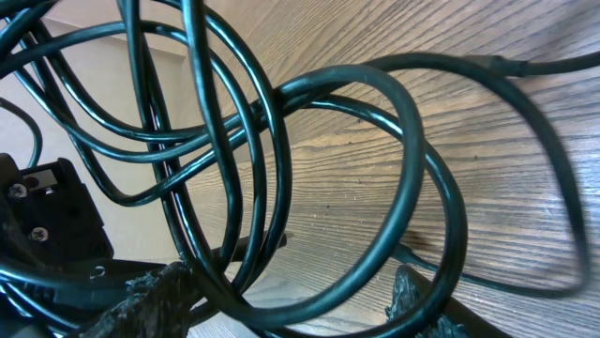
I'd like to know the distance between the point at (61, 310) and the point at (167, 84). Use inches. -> I'd say 37 in.
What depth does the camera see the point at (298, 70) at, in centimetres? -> The depth is 37 cm.
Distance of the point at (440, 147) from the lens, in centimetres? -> Depth: 21 cm.
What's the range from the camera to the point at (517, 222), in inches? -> Roughly 7 in from the viewpoint.
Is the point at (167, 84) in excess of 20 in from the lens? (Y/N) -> Y
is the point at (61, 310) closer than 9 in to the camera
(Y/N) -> Y
